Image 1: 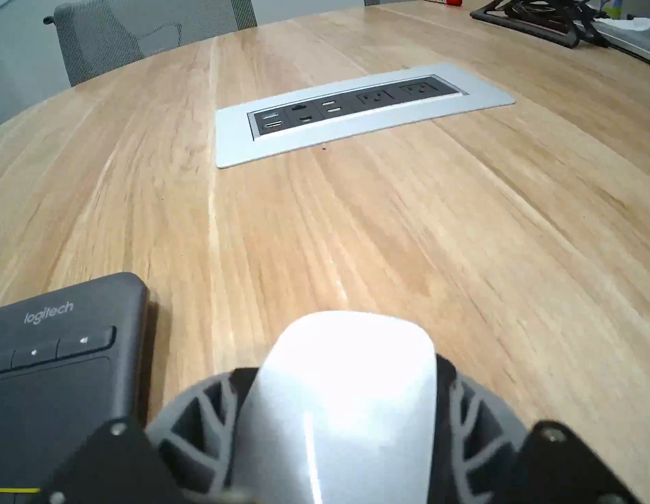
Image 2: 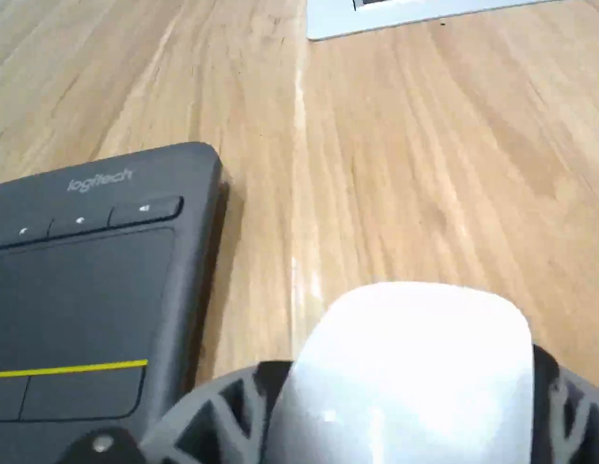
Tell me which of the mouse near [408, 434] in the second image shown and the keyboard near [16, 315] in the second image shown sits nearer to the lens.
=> Pretty sure it's the mouse.
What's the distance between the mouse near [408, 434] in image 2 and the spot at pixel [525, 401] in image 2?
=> I'd say 2.7 centimeters.
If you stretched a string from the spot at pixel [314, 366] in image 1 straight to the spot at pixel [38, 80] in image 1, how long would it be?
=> Approximately 294.3 centimeters.
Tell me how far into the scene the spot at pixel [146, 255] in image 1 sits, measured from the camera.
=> Looks like 18.4 centimeters.
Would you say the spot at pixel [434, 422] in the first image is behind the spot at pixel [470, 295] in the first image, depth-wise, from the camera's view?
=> No
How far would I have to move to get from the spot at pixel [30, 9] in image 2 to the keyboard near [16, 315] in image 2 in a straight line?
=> It comes to 51.2 centimeters.
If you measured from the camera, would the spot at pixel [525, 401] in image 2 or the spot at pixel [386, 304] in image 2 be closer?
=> That would be the spot at pixel [525, 401] in image 2.
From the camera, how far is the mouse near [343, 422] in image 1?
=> 9.4 centimeters, roughly.
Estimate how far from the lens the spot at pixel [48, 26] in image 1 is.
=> Around 176.1 centimeters.
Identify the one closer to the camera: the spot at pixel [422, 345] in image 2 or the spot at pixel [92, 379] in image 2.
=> The spot at pixel [422, 345] in image 2 is closer.
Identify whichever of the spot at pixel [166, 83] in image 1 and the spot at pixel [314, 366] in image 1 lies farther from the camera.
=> the spot at pixel [166, 83] in image 1
